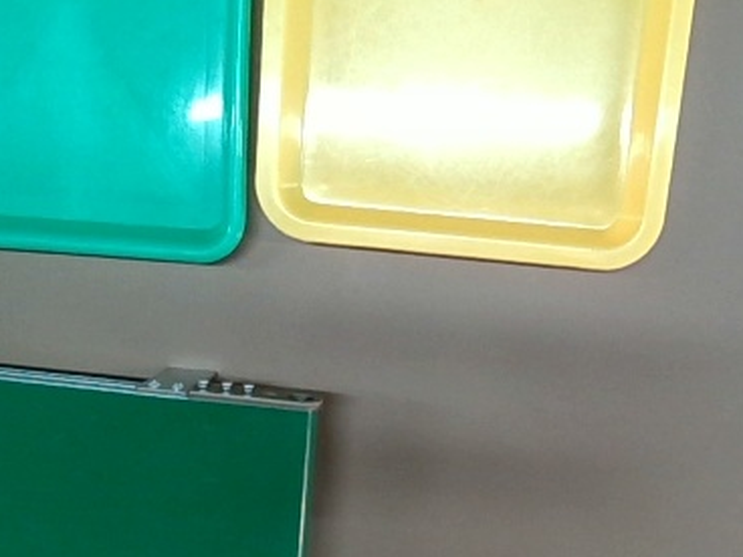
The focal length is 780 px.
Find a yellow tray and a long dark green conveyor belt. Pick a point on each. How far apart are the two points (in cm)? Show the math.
Yellow tray: pixel (457, 247), depth ~ 51.6 cm
Long dark green conveyor belt: pixel (41, 483), depth ~ 49.5 cm
Difference across the image ~ 30.6 cm
Depth difference = 51.6 - 49.5 = 2.1 cm
Distance = sqrt(difference across the image**2 + depth difference**2) = sqrt(30.6**2 + 2.1**2) = 30.7 cm
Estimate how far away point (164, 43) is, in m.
0.51
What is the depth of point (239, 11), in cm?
48.9
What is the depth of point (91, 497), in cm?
49.7
